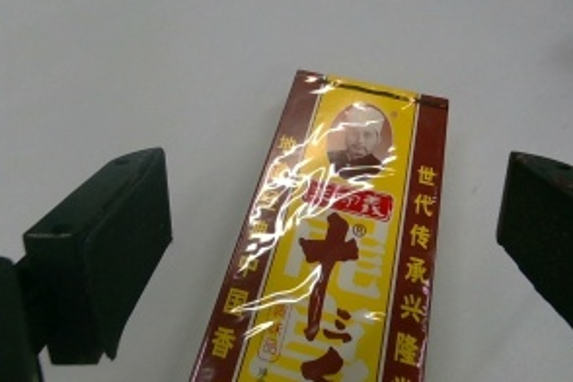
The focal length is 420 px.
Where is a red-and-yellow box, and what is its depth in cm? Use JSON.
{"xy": [322, 310], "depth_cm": 11.4}
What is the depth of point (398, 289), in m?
0.118
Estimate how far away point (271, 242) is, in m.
0.125
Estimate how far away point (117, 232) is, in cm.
7.1
